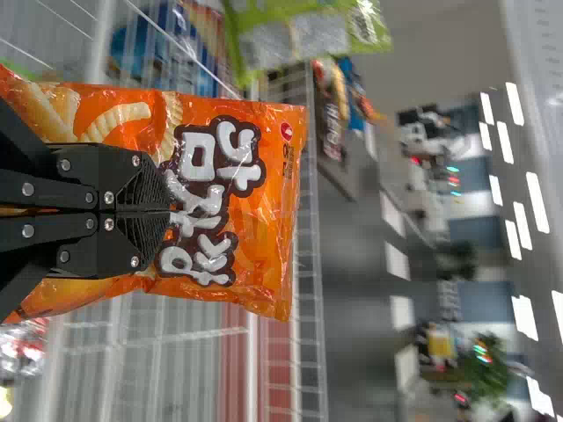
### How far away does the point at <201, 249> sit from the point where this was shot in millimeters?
175

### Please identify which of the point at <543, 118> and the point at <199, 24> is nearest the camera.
point at <543, 118>

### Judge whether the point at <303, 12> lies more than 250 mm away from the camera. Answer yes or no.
Yes.

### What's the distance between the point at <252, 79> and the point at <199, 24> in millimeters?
112

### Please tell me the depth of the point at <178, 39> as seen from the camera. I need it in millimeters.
482

